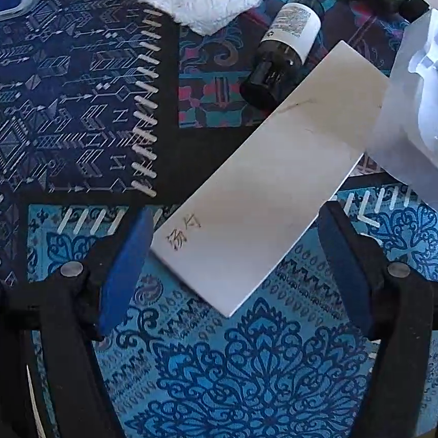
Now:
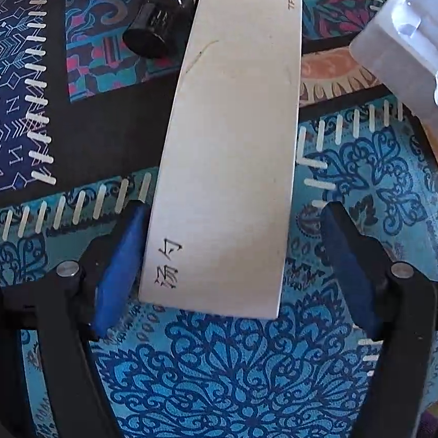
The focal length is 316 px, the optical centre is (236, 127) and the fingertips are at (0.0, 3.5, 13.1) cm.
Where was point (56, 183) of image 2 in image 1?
[156, 197]
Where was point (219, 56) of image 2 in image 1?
[308, 113]
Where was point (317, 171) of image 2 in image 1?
[371, 228]
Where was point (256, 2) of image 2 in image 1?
[351, 78]
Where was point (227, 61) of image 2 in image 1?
[313, 118]
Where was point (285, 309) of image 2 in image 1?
[323, 332]
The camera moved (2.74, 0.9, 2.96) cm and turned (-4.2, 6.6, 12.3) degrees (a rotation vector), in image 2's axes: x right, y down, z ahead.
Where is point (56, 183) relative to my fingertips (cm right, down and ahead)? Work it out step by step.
In image 1: (156, 197)
Lens distortion: too large to triangulate
Depth by eye ≈ 11.9 cm
Right of the camera ≈ -7.8 cm
Down from the camera ≈ 2.4 cm
From the fingertips = (right, down, depth) - fingertips = (-7.8, 2.4, 11.9) - (0.0, 3.5, 13.1) = (-7.8, -1.1, -1.2) cm
Is that point where the fingertips would close? no
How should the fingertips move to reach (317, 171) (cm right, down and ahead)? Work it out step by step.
In image 1: (371, 228)
Lens distortion: too large to triangulate
Depth by eye ≈ 13.2 cm
Right of the camera = (x - centre x) × depth / focal length = (317 - 236) × 13.2 / 316 = 3.4 cm
Down from the camera = (y - centre y) × depth / focal length = (171 - 127) × 13.2 / 316 = 1.8 cm
From the fingertips = (right, down, depth) - fingertips = (3.4, 1.8, 13.2) - (0.0, 3.5, 13.1) = (3.4, -1.7, 0.1) cm
Is that point where the fingertips would close? maybe
